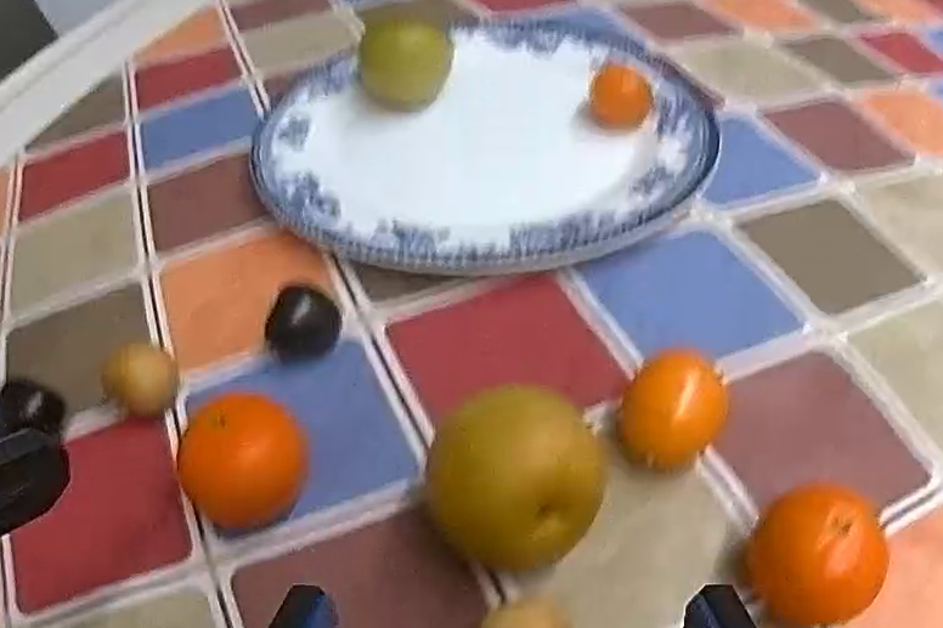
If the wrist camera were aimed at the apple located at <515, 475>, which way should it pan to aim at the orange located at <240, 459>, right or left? left
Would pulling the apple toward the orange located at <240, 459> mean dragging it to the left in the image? yes
